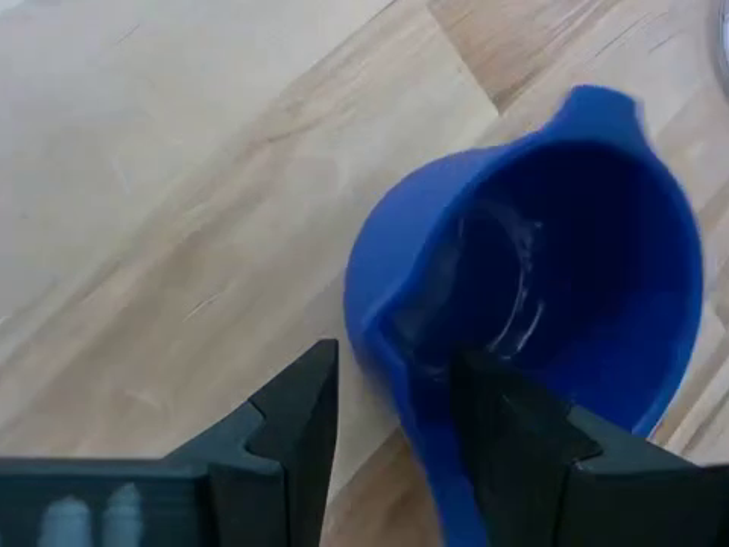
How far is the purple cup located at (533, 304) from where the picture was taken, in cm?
14.1 centimetres
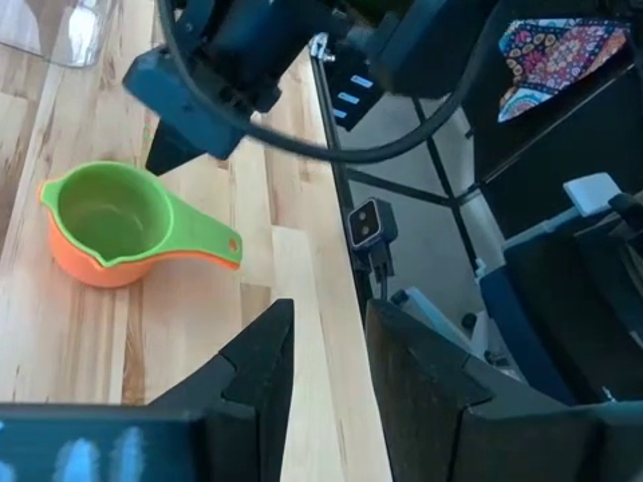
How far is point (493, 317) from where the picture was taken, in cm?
125.5 centimetres
